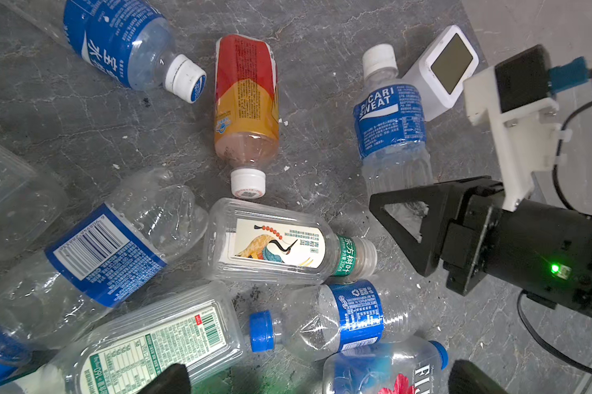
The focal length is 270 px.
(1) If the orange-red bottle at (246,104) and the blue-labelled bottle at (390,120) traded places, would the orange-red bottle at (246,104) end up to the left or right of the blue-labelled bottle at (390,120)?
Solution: right
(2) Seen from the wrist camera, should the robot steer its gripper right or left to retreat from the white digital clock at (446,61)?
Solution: left
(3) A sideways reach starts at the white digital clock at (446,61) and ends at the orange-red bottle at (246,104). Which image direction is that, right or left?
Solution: left
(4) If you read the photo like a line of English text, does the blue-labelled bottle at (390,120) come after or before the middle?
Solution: after
